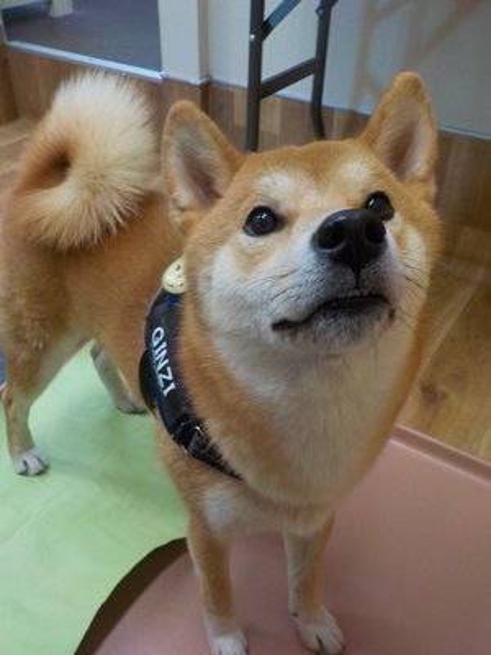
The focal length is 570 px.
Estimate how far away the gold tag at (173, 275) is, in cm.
45.0
